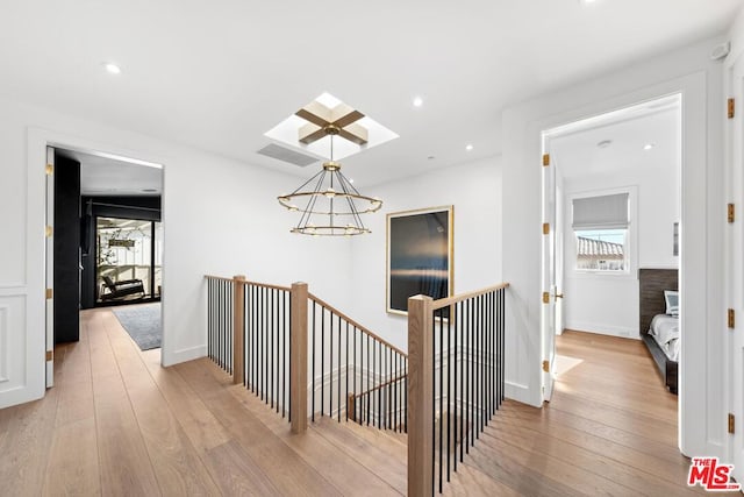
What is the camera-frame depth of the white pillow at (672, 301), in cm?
392.8
